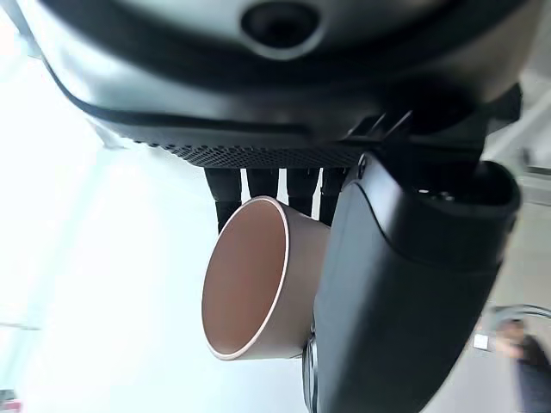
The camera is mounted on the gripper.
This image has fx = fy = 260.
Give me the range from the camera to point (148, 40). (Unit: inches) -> 1.8 in
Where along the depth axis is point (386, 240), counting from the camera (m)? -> 0.052 m
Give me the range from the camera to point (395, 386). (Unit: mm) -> 64 mm
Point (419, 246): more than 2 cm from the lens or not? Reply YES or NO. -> YES
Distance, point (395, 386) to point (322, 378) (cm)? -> 2.1 cm
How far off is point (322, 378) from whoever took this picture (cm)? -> 7.7 cm
